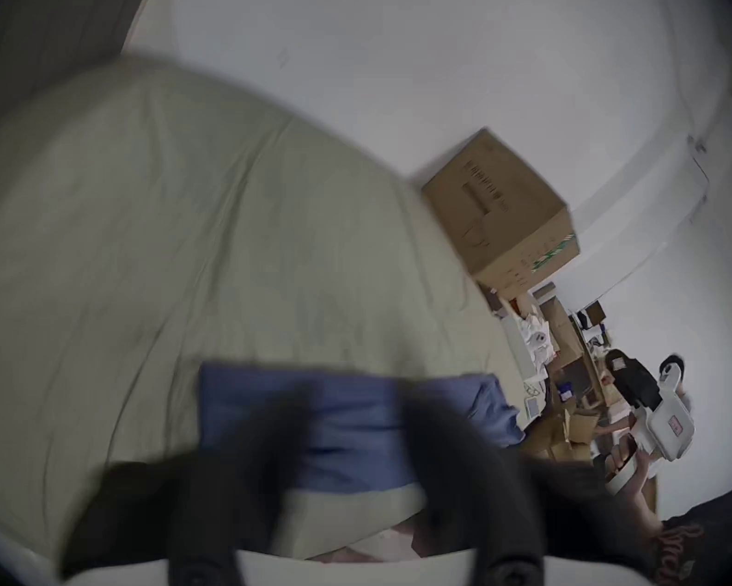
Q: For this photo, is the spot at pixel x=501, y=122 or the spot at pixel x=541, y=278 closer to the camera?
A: The spot at pixel x=501, y=122.
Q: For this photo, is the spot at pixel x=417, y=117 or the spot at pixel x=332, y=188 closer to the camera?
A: The spot at pixel x=332, y=188.
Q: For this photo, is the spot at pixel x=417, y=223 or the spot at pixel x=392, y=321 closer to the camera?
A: The spot at pixel x=392, y=321.
